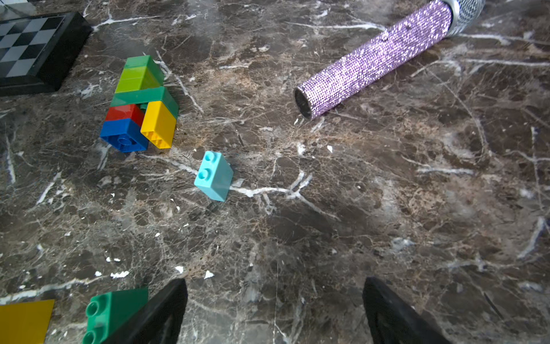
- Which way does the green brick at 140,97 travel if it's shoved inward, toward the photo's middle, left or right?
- Right
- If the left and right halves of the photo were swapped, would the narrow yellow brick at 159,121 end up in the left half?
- No
